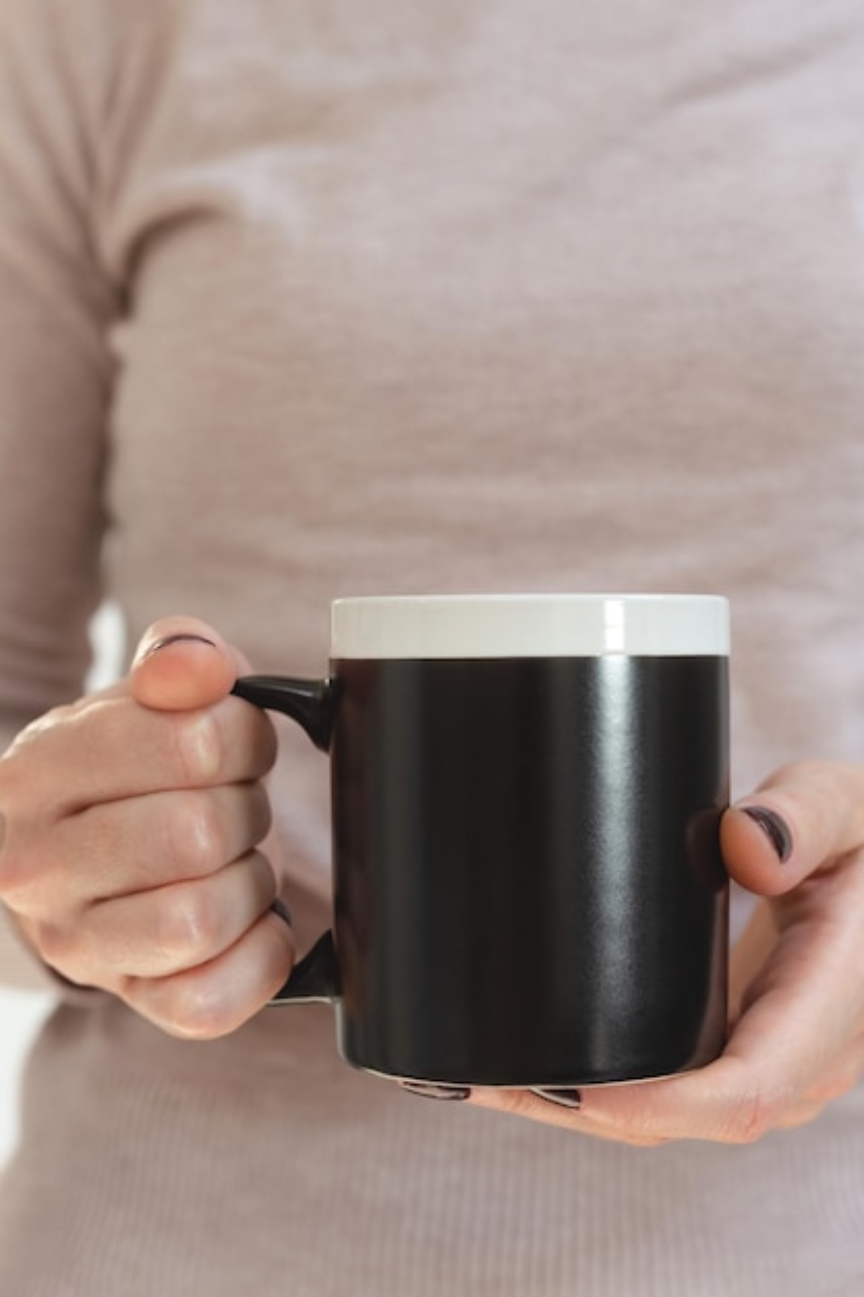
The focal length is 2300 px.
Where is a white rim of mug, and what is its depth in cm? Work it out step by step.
Location: (529, 624)
Opposite edges: (334, 628), (728, 624)
Span in the image = sqrt((728 - 334)^2 + (628 - 624)^2) = 394 px
True span ≈ 7.8 cm
Distance = focal length * true span / span in the image = 2300 * 7.8 / 394 = 45.5 cm
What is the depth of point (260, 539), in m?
0.65
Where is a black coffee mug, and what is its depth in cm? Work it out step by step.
Location: (521, 836)
Opposite edges: (512, 595), (529, 1084)
Span in the image = sqrt((529 - 512)^2 + (1084 - 595)^2) = 489 px
True span ≈ 9.8 cm
Distance = focal length * true span / span in the image = 2300 * 9.8 / 489 = 46.1 cm
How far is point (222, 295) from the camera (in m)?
0.65
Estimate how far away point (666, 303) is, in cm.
62.3
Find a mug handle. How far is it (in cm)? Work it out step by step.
Location: (320, 730)
Opposite edges: (291, 676), (315, 999)
Span in the image = sqrt((315 - 291)^2 + (999 - 676)^2) = 324 px
True span ≈ 6.9 cm
Distance = focal length * true span / span in the image = 2300 * 6.9 / 324 = 49.0 cm
